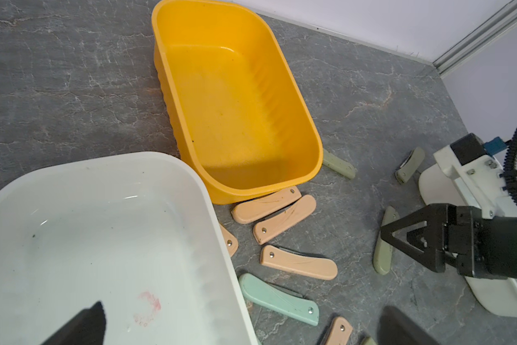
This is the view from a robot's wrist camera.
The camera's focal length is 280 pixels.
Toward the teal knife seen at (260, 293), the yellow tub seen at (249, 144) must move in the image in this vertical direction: down.
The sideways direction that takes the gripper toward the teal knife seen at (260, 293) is right.
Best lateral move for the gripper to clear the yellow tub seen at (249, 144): left.
